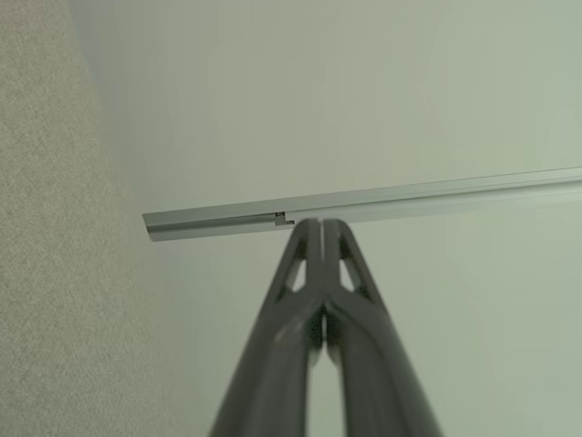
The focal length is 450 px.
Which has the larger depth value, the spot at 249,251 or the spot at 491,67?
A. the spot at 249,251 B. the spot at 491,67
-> A.
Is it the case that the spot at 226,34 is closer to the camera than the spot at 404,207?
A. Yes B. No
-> A.
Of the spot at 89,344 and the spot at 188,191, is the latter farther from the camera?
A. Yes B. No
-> A.
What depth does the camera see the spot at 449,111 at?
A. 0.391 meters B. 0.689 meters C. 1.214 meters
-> B.
